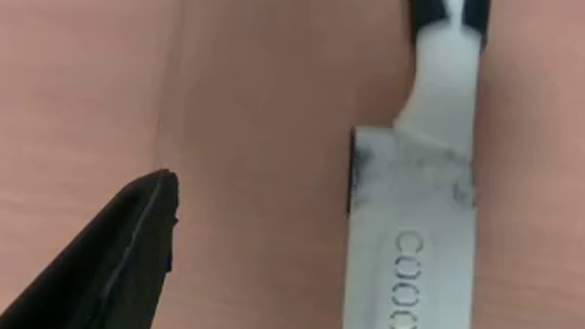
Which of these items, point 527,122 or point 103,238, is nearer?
point 103,238

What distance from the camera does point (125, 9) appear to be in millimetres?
260

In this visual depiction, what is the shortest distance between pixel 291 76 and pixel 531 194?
0.111m

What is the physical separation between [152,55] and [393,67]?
0.333 ft

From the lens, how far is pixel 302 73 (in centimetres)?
24.8

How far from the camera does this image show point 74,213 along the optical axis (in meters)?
0.234

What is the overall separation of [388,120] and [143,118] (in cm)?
10.0

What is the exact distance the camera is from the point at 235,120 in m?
0.243

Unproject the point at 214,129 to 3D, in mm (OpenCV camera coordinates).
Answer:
(-31, -14, 242)

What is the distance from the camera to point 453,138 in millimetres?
216

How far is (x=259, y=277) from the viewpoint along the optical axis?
0.223 meters

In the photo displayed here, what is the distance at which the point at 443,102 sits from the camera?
0.219 metres

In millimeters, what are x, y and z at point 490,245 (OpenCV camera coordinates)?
(79, 32, 220)

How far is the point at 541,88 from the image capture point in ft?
0.784

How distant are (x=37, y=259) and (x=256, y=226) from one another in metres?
0.083

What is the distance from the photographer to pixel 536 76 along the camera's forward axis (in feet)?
0.789

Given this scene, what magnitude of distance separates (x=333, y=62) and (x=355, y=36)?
0.62 inches

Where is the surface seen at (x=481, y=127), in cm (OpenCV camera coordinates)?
(7.9, -1.5, 23.5)

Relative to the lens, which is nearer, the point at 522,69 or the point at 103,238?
the point at 103,238

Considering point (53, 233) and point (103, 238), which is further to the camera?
point (53, 233)

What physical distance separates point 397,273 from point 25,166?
0.499ft
